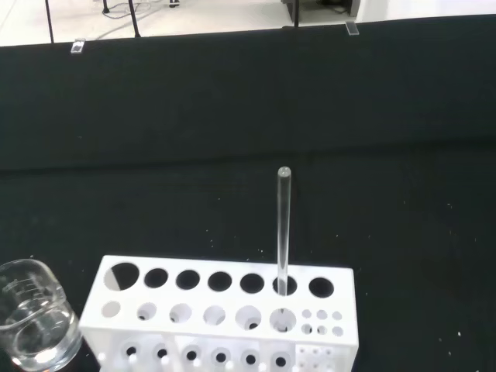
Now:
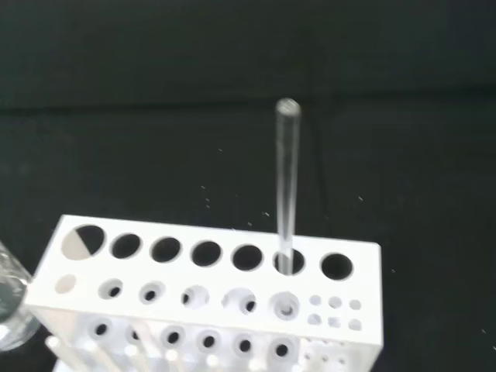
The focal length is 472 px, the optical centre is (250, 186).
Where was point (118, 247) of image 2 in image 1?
[148, 279]
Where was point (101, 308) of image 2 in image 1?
[141, 326]
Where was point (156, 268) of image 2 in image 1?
[182, 294]
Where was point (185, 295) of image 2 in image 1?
[205, 315]
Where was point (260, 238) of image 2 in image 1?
[261, 267]
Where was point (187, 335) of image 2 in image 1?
[203, 351]
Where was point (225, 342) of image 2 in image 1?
[235, 356]
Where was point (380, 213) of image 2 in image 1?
[355, 246]
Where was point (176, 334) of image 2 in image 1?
[193, 352]
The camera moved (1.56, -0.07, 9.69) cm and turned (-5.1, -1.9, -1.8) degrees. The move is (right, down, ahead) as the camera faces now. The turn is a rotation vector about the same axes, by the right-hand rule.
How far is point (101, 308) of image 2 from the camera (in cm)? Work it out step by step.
Match in image 1: (141, 326)
Lens distortion: small
Corrected for the turn = (141, 326) rotated by (5.1, 1.9, 1.8) degrees = (156, 277)
Shift in x = 156 - 101 = 55 px
Pixels from centre = 156 - 250 = -94 px
Depth = (focal length * move right - pixels from centre * move ahead) / shift = (472 * 1.56 - (-94) * 9.69) / 55 = (736.32 - (-910.86)) / 55 = 1647.18 / 55 = 29.9 cm
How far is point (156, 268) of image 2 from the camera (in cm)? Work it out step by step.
Match in image 1: (182, 294)
Lens distortion: small
Corrected for the turn = (182, 294) rotated by (5.1, 1.9, 1.8) degrees = (196, 248)
Shift in x = 196 - 156 = 40 px
Pixels from centre = 196 - 250 = -54 px
Depth = (focal length * move right - pixels from centre * move ahead) / shift = (472 * 1.56 - (-54) * 9.69) / 40 = (736.32 - (-523.26)) / 40 = 1259.58 / 40 = 31.5 cm
